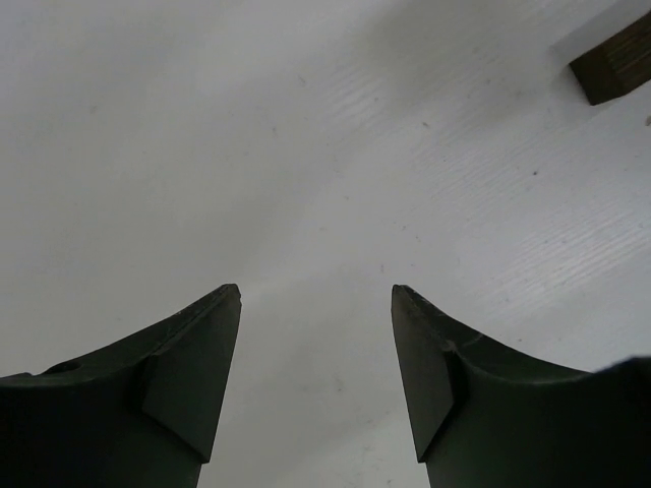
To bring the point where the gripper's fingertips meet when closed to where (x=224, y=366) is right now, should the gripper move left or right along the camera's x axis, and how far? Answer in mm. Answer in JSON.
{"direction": "left", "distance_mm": 28}

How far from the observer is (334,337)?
10.37 inches

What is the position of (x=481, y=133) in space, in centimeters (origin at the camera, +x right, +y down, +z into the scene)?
(9.3, -7.0, 23.9)

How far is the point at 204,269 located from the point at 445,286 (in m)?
0.156

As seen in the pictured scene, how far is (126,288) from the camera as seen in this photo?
0.871ft

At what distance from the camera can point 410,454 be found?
0.274 meters

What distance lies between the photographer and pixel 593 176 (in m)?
0.240

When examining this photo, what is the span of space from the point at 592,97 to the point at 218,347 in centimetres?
24.6

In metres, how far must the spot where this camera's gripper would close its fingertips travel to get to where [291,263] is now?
0.110

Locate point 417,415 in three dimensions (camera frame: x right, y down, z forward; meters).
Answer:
(0.024, 0.044, 0.106)

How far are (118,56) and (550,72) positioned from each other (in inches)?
10.27

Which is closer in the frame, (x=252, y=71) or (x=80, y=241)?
(x=252, y=71)

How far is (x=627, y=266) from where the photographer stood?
24.7cm

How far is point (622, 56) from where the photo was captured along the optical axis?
0.203 m

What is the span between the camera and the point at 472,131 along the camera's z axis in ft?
0.785

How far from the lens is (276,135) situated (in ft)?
0.805

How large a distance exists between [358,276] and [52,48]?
23.7 cm

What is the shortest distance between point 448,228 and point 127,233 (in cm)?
20.7

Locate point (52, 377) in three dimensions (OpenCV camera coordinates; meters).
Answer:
(-0.046, 0.021, 0.065)

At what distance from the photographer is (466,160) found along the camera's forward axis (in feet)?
0.795

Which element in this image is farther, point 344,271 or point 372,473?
point 372,473

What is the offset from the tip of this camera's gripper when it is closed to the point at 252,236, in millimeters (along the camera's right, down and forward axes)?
(-43, -25, 106)

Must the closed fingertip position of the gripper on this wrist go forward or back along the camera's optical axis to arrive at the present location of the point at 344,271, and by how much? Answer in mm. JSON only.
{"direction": "forward", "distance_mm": 107}

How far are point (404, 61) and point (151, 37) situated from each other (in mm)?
154

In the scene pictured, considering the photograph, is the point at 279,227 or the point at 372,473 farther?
the point at 372,473
